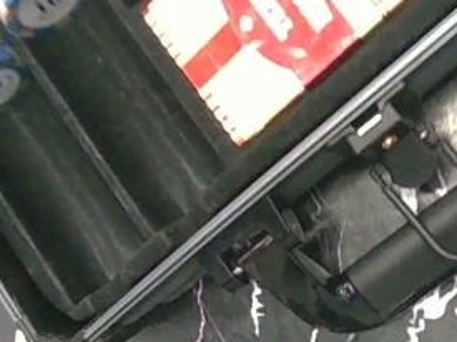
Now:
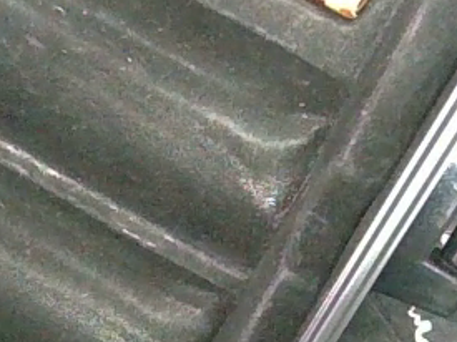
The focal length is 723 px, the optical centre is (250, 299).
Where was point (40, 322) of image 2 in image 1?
[73, 221]
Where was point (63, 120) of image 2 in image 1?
[118, 129]
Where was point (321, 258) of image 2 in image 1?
[192, 221]
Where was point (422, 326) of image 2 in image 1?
[257, 291]
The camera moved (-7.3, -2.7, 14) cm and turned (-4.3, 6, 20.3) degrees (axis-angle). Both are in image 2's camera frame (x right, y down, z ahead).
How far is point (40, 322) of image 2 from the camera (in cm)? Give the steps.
Match in image 1: (73, 221)
Lens distortion: small
Corrected for the turn = (73, 221) rotated by (4.3, -6, -20.3) degrees = (-37, 246)
Disparity in x = -37 - 40 = -77 px
Pixels from centre = -37 - 250 = -287 px
Depth = (focal length · move right - pixels from centre · move ahead) / disparity = (723 · (-7.3) - (-287) · 14) / (-77) = (-5277.9 - (-4018)) / (-77) = -1259.9 / (-77) = 16.4 cm
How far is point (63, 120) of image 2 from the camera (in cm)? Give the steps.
Match in image 1: (118, 129)
Lens distortion: small
Corrected for the turn = (118, 129) rotated by (4.3, -6, -20.3) degrees = (-27, 139)
Disparity in x = -27 - 63 = -90 px
Pixels from centre = -27 - 250 = -277 px
Depth = (focal length · move right - pixels from centre · move ahead) / disparity = (723 · (-7.3) - (-277) · 14) / (-90) = (-5277.9 - (-3878)) / (-90) = -1399.9 / (-90) = 15.6 cm
